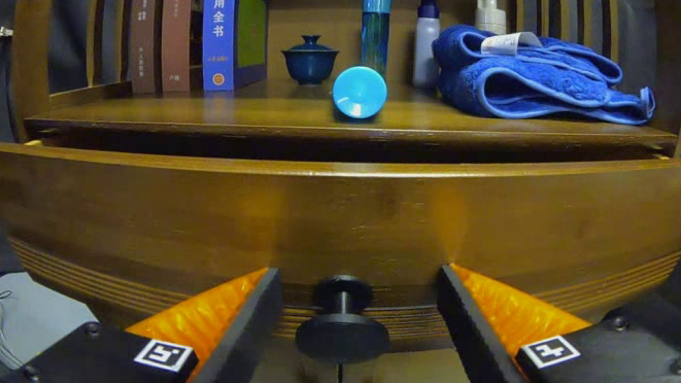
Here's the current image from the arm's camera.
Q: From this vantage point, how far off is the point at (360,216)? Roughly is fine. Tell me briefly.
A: Approximately 14 cm.
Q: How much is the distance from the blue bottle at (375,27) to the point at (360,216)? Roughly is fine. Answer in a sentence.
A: That's roughly 32 cm.
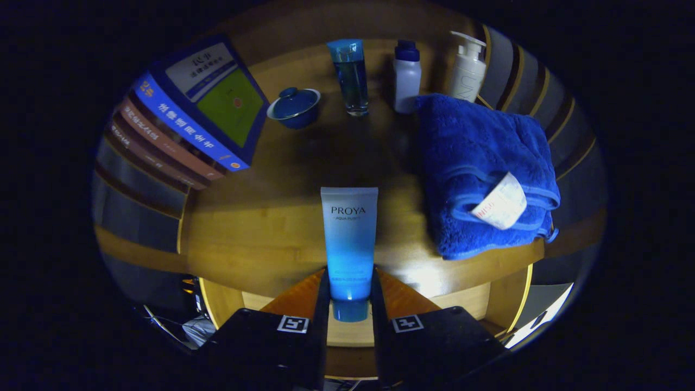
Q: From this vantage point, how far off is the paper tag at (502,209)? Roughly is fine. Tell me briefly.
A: Approximately 8 cm.
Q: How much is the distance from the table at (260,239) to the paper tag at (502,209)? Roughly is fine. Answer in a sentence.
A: That's roughly 22 cm.
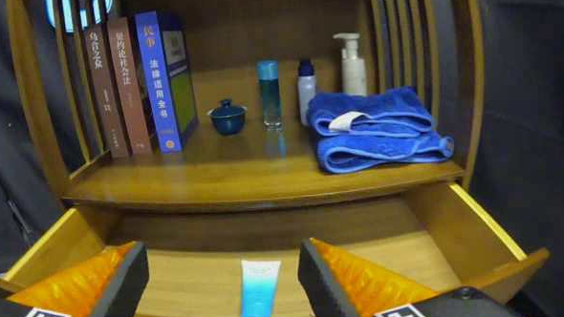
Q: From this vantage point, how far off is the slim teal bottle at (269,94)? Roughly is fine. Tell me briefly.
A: Approximately 54 cm.
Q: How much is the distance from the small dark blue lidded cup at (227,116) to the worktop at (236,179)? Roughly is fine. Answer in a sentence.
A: That's roughly 18 cm.
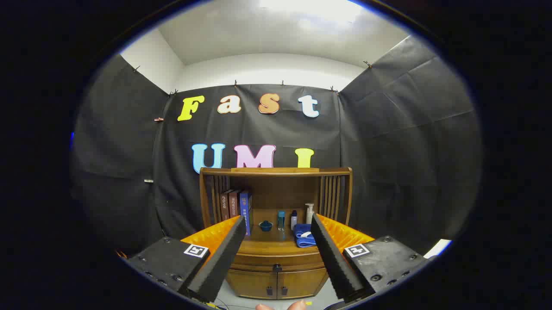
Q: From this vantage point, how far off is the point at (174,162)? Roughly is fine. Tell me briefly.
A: Approximately 99 cm.
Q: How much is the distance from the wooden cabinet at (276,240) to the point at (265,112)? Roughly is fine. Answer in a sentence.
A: That's roughly 115 cm.
